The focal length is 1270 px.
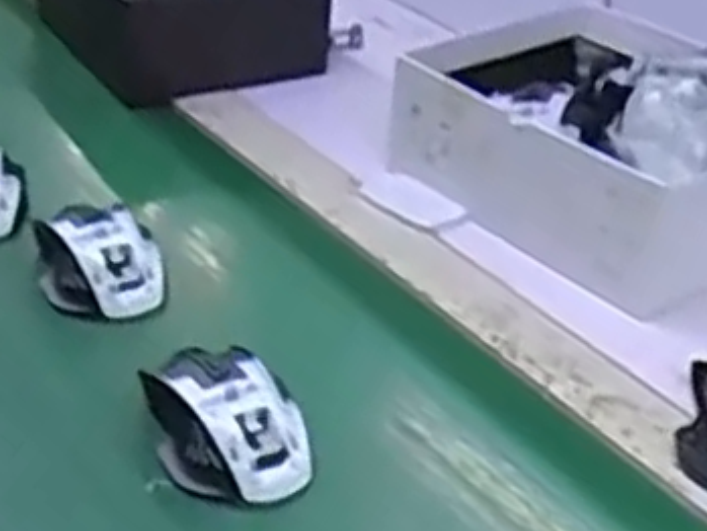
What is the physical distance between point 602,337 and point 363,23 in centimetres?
51.3

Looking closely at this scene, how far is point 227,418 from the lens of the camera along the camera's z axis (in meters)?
0.620

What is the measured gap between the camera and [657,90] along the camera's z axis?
796 mm

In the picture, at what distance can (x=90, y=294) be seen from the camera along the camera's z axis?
0.733 m

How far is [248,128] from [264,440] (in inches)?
15.44

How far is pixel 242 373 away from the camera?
25.34 inches

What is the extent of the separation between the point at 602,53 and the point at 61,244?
1.405 ft

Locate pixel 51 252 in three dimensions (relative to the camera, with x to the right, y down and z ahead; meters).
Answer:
(-0.181, -0.008, 0.755)

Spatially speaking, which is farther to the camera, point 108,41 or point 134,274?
point 108,41

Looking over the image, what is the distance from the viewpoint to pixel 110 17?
38.83 inches

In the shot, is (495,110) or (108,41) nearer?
(495,110)

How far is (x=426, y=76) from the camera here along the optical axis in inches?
34.15

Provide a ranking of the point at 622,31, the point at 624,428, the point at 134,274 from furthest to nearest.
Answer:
the point at 622,31 → the point at 134,274 → the point at 624,428

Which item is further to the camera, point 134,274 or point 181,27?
point 181,27

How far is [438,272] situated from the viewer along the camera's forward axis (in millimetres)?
807

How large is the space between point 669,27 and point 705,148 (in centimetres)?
25.0

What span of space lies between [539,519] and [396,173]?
364 mm

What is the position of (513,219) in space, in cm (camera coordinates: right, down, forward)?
(10.2, -2.9, 83.9)

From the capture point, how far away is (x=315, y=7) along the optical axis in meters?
1.039

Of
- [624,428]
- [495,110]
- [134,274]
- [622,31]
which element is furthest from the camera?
[622,31]

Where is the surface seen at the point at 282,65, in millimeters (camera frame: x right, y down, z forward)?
(-58, -161, 1048)

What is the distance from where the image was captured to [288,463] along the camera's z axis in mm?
623

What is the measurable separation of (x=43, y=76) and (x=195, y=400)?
0.489 m
